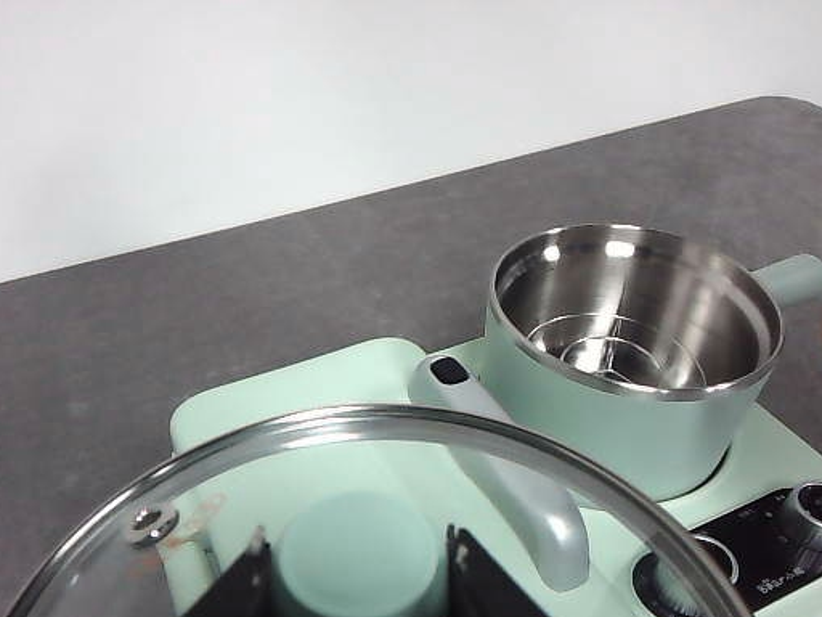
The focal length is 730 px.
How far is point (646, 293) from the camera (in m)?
0.463
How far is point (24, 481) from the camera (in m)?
0.497
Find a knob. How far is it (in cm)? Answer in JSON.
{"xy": [817, 516], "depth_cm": 38.3}
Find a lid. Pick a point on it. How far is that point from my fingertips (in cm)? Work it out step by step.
Where the fingertips would meet: at (366, 560), depth ≈ 12.3 cm
Lid: at (392, 551), depth ≈ 11.6 cm
Ahead = object depth − fingertip depth = 11.6 − 12.3 = -0.7 cm
Right of the fingertips ≈ 0.4 cm
Down from the fingertips ≈ -0.3 cm
Distance = √(ahead² + right² + down²) = √((-0.7)² + 0.4² + (-0.3)²) = 0.9 cm
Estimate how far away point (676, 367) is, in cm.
45.6
